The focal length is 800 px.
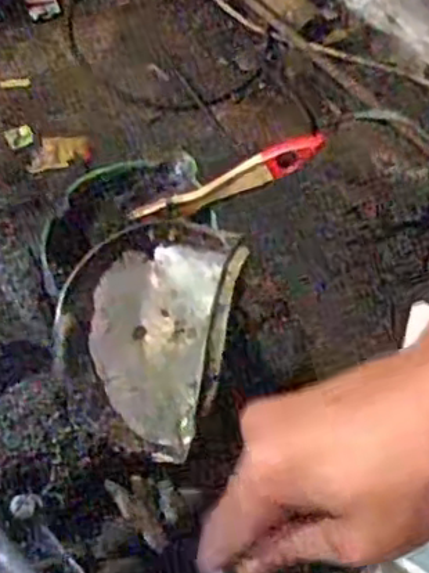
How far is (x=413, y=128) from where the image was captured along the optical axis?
1405 millimetres

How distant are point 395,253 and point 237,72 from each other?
20.35 inches

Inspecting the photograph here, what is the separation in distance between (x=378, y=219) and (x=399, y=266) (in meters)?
0.088

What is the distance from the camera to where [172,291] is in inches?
19.83

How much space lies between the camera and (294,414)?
319mm

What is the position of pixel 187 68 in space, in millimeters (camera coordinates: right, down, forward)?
(-55, -433, 1630)

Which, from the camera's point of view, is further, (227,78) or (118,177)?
(227,78)

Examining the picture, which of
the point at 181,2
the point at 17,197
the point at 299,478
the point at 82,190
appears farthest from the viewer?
the point at 181,2

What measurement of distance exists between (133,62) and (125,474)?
130.9cm

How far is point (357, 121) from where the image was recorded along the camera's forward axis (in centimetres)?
142.3

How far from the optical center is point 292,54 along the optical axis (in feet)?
5.372

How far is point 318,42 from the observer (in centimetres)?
162.4

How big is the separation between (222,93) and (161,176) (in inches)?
43.29

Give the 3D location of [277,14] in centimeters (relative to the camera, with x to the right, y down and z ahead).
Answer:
(12.2, -53.5, 163.4)

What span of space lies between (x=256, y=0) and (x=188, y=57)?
0.173m

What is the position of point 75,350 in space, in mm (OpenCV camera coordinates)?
(-83, 38, 471)

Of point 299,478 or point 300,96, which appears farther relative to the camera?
point 300,96

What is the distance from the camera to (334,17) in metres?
1.607

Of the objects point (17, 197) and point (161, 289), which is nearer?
point (161, 289)

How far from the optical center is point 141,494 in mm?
458

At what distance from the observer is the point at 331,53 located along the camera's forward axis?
1622mm

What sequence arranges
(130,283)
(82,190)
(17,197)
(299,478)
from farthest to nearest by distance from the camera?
(17,197), (82,190), (130,283), (299,478)

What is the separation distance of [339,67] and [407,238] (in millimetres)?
421
